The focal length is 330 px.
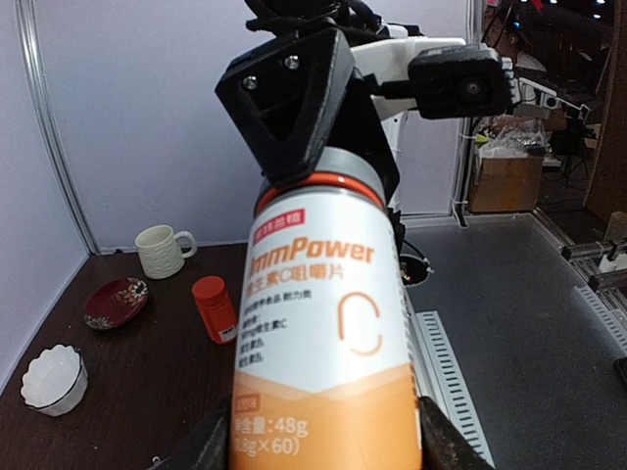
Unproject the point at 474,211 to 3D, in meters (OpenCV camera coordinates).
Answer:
(0.397, -0.090, 0.797)

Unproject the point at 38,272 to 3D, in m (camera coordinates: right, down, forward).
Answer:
(-0.675, 0.065, 0.584)

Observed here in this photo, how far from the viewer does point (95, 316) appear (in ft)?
1.824

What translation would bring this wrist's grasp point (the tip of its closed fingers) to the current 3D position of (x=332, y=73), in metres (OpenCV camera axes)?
(0.003, -0.121, 0.025)

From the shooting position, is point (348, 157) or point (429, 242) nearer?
point (348, 157)

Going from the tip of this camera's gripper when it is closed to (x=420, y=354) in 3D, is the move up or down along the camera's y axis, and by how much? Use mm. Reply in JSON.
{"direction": "down", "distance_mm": 115}

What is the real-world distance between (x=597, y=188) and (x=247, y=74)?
321.0 centimetres

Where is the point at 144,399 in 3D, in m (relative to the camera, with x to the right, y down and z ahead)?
(-0.272, 0.237, 0.418)

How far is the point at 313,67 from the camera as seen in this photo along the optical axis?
122mm

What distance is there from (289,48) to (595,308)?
697 mm

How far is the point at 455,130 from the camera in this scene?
27.51 inches

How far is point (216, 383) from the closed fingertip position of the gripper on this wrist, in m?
0.421

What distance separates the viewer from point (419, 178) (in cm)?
76.3

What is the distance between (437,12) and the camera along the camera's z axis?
544 mm

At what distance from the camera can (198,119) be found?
2.158 feet

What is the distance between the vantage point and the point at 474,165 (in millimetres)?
735

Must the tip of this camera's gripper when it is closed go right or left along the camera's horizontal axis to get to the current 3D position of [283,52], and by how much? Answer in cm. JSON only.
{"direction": "left", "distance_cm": 1.9}

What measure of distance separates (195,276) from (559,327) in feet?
2.392

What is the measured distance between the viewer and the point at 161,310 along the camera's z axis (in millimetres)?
584

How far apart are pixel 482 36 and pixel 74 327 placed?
3.453 ft

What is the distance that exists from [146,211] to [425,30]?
0.786 meters

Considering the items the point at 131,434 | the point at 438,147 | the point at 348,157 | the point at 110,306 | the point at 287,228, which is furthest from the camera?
the point at 438,147

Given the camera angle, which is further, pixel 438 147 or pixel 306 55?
pixel 438 147

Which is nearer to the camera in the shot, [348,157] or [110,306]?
[348,157]

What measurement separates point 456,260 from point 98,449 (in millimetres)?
734

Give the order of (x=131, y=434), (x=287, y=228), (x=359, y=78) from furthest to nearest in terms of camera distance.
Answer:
(x=131, y=434), (x=359, y=78), (x=287, y=228)

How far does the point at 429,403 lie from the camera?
0.086 metres
